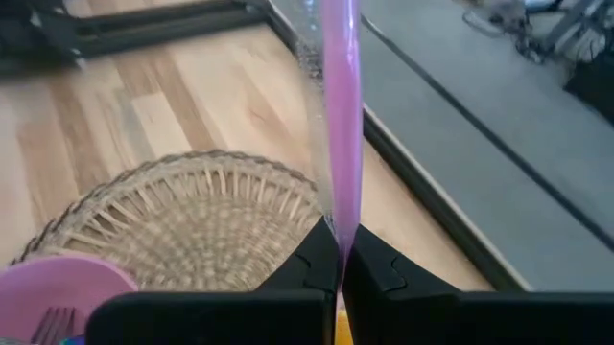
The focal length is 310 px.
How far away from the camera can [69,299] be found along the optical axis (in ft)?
0.855

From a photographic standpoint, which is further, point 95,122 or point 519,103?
point 519,103

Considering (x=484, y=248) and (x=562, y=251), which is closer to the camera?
(x=484, y=248)

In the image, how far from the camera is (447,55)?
2287 millimetres

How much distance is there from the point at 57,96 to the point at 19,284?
0.956 ft

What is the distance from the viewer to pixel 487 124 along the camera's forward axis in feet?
6.277

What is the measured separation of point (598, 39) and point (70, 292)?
3.133m

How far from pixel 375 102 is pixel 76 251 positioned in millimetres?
1776

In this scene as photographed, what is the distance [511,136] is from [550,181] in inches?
13.17

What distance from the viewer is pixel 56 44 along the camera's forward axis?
16.69 inches

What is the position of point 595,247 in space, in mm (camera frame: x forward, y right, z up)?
(1499, 1402, -365)

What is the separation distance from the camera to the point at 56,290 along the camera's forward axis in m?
0.250

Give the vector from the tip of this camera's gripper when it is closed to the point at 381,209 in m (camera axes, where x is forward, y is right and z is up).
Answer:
(0.279, 0.081, -0.027)

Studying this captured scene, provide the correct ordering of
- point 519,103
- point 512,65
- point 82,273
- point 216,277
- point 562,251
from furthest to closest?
point 512,65, point 519,103, point 562,251, point 216,277, point 82,273

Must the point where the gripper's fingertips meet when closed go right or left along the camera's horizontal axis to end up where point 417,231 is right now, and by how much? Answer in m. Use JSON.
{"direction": "right", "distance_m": 0.123}

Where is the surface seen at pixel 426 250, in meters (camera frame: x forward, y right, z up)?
(0.364, 0.140, -0.091)

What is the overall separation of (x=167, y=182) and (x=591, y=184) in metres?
2.224

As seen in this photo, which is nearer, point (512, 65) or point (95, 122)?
point (95, 122)

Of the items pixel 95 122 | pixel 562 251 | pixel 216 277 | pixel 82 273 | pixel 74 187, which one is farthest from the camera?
pixel 562 251

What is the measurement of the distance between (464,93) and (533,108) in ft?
1.557

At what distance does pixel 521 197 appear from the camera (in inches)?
63.76

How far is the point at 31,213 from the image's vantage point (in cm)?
32.5

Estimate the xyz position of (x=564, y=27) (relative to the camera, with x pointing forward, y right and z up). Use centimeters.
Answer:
(231.5, 193.4, 109.8)

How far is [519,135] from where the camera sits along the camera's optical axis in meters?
1.891

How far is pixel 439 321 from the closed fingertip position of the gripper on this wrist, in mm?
70

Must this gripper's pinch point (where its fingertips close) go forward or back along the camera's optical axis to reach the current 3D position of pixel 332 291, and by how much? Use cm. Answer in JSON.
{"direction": "back", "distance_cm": 4.9}

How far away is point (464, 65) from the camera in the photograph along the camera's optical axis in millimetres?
2245
